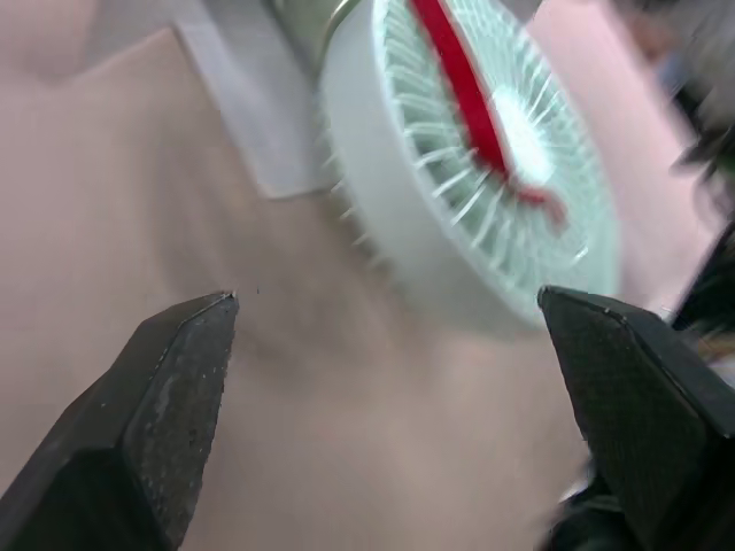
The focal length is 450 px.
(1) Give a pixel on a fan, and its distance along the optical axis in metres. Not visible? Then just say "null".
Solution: (x=482, y=172), 0.144 m
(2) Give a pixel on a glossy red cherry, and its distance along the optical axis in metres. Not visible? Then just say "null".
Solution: null
